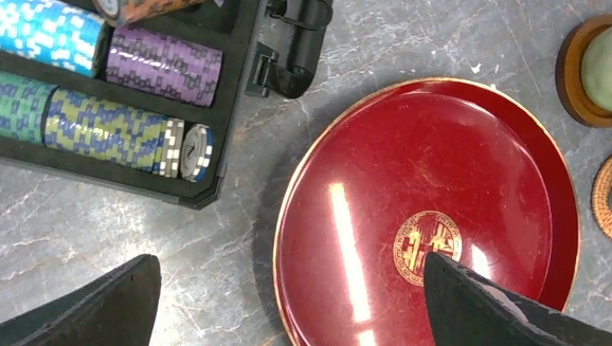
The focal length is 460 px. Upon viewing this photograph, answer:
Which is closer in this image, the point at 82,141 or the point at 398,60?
the point at 82,141

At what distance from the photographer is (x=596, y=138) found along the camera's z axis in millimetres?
477

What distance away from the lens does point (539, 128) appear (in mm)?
424

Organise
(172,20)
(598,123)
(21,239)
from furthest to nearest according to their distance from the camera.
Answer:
(598,123) > (21,239) > (172,20)

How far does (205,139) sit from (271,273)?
140 millimetres

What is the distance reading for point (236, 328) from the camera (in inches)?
14.87

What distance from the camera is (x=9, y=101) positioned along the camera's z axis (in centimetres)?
26.8

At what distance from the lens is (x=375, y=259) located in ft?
1.338

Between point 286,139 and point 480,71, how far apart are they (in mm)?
197

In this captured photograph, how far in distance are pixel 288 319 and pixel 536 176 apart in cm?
27.8

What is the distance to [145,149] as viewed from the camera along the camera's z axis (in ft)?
0.956

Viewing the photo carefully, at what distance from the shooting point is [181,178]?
1.057 ft

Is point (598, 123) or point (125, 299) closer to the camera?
point (125, 299)

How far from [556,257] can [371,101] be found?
252 mm

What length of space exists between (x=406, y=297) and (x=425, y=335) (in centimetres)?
4.4

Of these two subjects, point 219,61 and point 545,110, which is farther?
point 545,110

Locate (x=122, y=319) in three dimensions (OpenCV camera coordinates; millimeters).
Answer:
(-47, 37, 112)

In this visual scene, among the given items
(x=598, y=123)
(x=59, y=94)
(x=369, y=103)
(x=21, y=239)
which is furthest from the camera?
(x=598, y=123)

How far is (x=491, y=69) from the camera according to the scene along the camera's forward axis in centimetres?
43.9

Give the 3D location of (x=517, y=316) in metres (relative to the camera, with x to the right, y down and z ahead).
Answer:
(0.042, 0.029, 0.090)

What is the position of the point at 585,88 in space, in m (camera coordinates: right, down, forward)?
(0.269, -0.081, 0.452)

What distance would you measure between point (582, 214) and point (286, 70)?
347 millimetres

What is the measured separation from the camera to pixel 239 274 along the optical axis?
0.378 m
